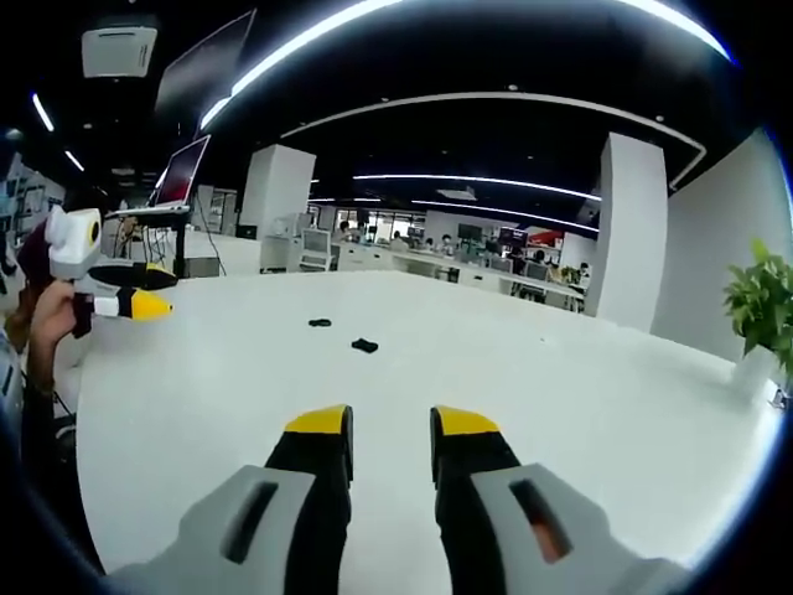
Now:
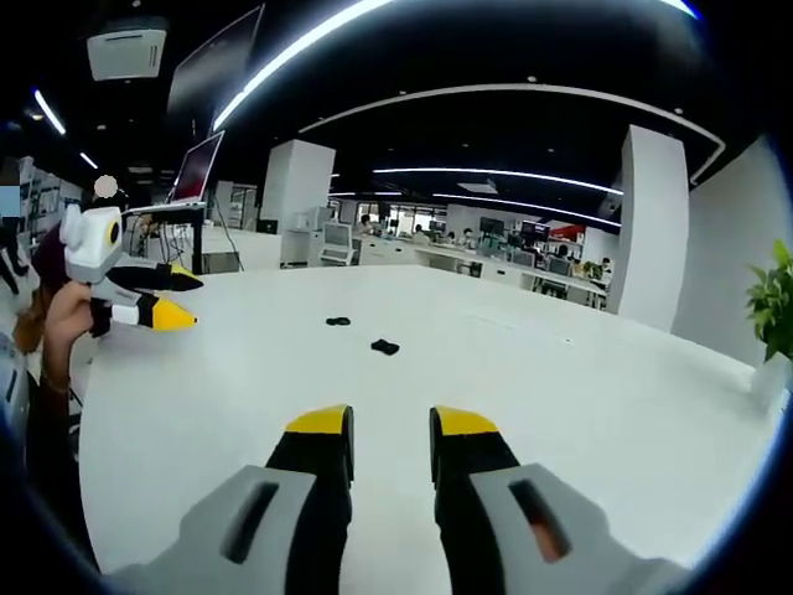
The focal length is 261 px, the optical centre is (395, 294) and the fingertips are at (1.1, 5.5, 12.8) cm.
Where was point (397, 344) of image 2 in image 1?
[376, 342]
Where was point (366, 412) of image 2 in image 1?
[361, 411]
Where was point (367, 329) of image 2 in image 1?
[348, 330]
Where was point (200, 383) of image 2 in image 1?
[187, 382]
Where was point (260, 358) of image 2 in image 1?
[246, 358]
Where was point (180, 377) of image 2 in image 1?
[167, 376]
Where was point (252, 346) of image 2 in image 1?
[236, 347]
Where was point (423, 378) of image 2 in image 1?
[410, 378]
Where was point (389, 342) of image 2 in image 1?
[369, 341]
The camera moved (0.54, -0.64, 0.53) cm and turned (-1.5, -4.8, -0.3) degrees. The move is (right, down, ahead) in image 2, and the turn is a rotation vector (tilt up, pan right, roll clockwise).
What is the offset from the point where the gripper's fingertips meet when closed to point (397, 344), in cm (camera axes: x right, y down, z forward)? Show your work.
Match in image 1: (376, 342)
Lens distortion: small
With the camera's turn undone = (376, 342) rotated by (1.5, 4.8, 0.3) degrees = (398, 335)
Parallax in y = 335 - 344 = -9 px, too small to triangulate
Depth by eye: about 33.4 cm
Right of the camera = (x - centre x) * depth / focal length = (397 - 395) * 33.4 / 261 = 0.3 cm
Down from the camera = (y - centre y) * depth / focal length = (344 - 294) * 33.4 / 261 = 6.4 cm
From the fingertips = (right, down, depth) - fingertips = (0.3, 6.4, 33.4) - (1.1, 5.5, 12.8) = (-0.8, 0.9, 20.6) cm
Between the fingers? no
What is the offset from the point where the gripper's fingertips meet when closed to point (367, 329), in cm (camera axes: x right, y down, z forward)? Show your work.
Match in image 1: (348, 330)
Lens distortion: small
With the camera's turn undone = (348, 330) rotated by (1.5, 4.8, 0.3) degrees = (370, 322)
Parallax in y = 322 - 329 = -7 px, too small to triangulate
Depth by eye: about 36.8 cm
Right of the camera = (x - centre x) * depth / focal length = (367 - 395) * 36.8 / 261 = -3.9 cm
Down from the camera = (y - centre y) * depth / focal length = (329 - 294) * 36.8 / 261 = 4.9 cm
From the fingertips = (right, down, depth) - fingertips = (-3.9, 4.9, 36.8) - (1.1, 5.5, 12.8) = (-5.0, -0.6, 24.0) cm
Between the fingers? no
